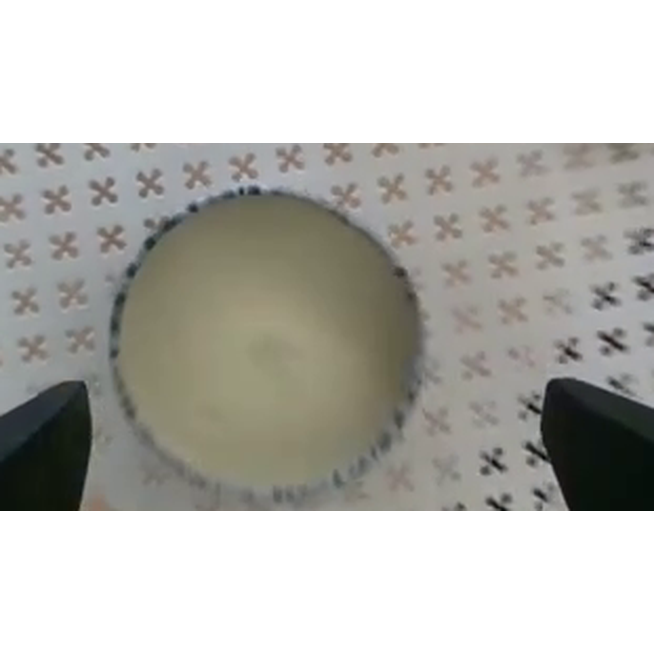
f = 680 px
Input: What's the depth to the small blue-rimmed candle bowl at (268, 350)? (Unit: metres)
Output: ~0.135 m.
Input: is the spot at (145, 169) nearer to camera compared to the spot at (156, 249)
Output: No.
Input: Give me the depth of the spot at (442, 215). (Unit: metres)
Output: ~0.166 m.
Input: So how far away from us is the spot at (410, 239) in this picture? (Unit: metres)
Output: ~0.166 m.
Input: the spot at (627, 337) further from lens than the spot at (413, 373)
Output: Yes.
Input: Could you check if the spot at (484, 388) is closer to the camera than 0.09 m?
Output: No.
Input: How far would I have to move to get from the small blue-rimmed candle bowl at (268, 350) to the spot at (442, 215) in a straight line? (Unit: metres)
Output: ~0.059 m.
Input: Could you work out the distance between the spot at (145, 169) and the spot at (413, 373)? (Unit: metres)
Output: ~0.079 m.
